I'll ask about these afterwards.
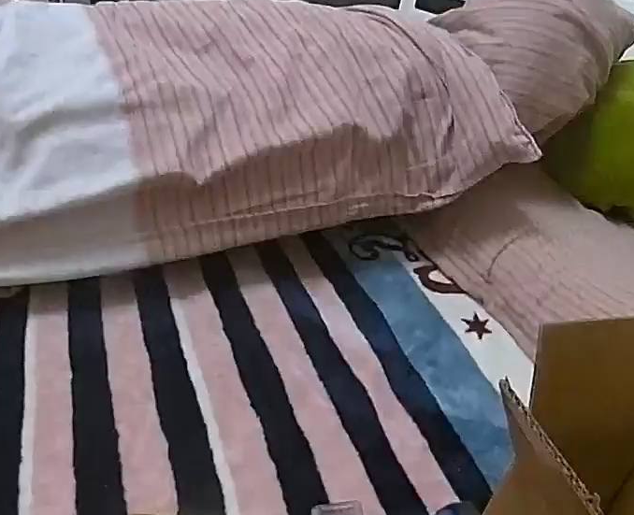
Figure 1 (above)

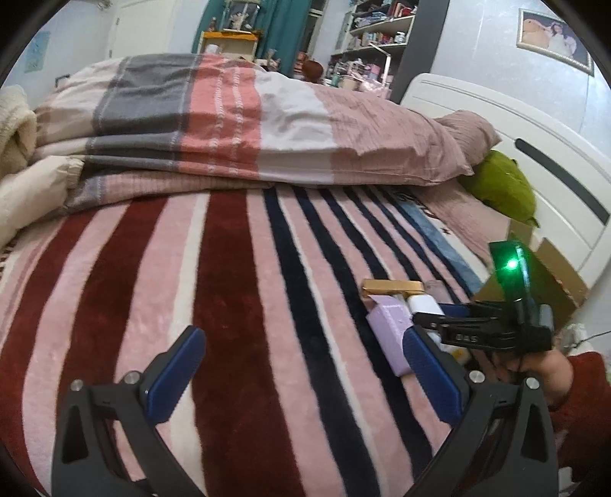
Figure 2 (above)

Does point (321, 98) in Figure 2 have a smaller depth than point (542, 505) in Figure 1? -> no
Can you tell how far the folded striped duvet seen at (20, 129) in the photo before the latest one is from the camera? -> ~48.2 cm
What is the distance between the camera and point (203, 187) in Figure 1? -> ~53.8 cm
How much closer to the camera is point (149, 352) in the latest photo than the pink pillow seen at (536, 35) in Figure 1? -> 44.9 cm
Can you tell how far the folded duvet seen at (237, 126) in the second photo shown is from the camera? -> ~39.6 cm
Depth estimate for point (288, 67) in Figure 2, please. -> ~199.9 cm
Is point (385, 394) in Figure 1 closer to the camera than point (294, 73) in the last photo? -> yes
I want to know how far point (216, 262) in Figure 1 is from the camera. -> ~62.1 cm
